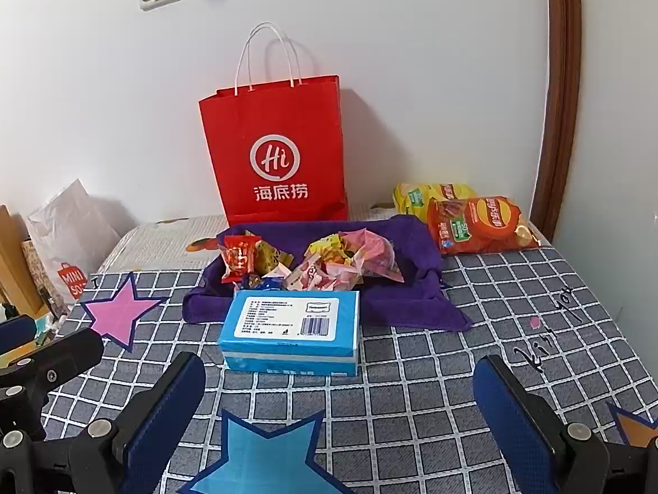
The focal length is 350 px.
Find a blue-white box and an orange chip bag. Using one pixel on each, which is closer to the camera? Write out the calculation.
Blue-white box: at (305, 333), depth ≈ 36.6 cm
Orange chip bag: at (478, 224), depth ≈ 55.1 cm
Comparison: 36.6 < 55.1
Answer: blue-white box
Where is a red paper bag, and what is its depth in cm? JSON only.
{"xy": [274, 137], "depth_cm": 53.0}
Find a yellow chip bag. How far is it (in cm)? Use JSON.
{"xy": [412, 198], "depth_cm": 62.7}
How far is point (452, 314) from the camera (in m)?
0.42
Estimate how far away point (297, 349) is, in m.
0.36
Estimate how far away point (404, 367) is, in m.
0.39
